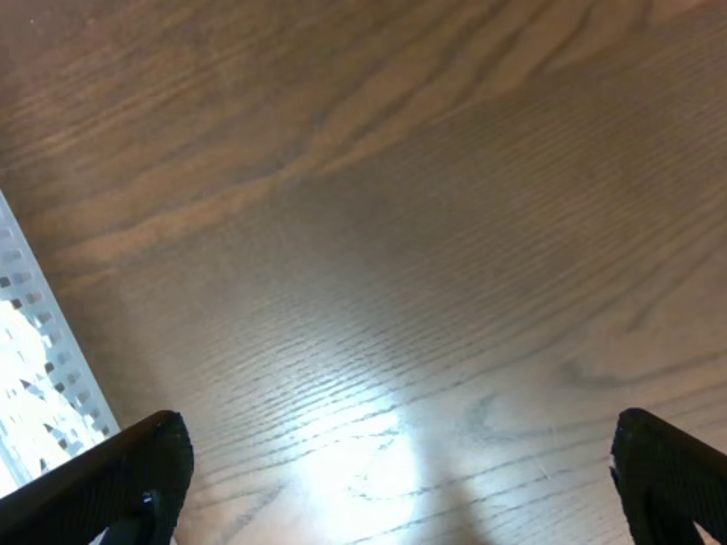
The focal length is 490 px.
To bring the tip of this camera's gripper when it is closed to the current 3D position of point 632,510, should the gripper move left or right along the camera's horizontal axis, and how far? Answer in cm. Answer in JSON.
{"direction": "right", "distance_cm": 4.3}

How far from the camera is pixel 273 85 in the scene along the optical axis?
29.7 cm

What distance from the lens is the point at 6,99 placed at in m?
0.302

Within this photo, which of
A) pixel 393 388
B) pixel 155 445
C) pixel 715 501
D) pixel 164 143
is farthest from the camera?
pixel 393 388

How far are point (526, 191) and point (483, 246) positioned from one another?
0.043 m

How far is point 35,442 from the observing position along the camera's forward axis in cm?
28.9

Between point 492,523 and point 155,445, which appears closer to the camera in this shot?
point 155,445

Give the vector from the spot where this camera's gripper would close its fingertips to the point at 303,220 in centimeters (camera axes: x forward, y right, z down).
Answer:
(21.7, -4.3, -6.7)

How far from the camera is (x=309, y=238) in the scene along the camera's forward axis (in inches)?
12.38

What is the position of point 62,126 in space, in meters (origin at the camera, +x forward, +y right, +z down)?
(0.304, -0.180, -0.088)

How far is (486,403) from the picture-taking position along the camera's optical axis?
0.334 meters

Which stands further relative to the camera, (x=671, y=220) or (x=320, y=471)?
(x=320, y=471)

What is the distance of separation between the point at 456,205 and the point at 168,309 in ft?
0.646

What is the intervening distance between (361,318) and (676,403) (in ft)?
0.755

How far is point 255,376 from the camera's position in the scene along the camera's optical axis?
333 mm

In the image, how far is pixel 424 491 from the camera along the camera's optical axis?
348 millimetres

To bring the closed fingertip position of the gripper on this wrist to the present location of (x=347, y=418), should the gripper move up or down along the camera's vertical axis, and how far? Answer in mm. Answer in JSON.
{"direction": "down", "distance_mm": 66}

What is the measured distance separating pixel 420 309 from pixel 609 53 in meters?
0.197

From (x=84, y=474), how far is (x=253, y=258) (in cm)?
25.3

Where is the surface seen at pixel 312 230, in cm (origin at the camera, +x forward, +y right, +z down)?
(31.3, -3.1, -2.6)

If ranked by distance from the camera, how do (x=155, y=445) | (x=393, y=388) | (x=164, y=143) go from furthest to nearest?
1. (x=393, y=388)
2. (x=164, y=143)
3. (x=155, y=445)

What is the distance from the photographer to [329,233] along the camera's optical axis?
314 mm

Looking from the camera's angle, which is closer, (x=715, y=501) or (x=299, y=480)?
(x=715, y=501)

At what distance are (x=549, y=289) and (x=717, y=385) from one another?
0.143m

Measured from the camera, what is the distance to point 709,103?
0.292 m

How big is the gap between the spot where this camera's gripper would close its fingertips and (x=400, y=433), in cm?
25.8

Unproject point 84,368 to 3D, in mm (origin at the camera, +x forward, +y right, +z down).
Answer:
(329, -181, 63)
